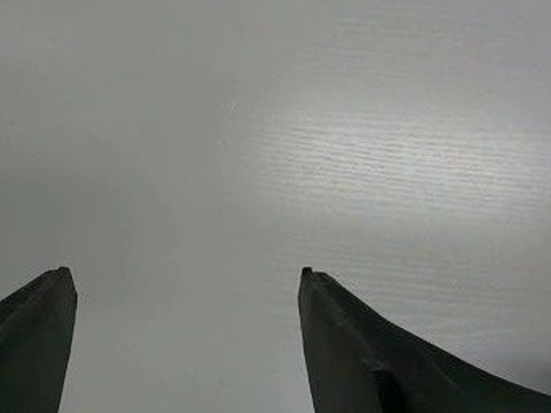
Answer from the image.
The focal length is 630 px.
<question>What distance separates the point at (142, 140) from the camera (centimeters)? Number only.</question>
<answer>34.6</answer>
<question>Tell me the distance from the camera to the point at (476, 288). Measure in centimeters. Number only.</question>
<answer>38.8</answer>
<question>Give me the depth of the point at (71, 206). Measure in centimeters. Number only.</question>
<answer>34.4</answer>
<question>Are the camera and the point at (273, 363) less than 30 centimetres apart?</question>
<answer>No.</answer>
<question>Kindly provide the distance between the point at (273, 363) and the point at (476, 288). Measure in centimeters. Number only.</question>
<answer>12.9</answer>
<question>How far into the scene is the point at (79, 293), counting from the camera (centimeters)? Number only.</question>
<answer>35.1</answer>
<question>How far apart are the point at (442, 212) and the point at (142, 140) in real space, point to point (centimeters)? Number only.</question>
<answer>17.9</answer>
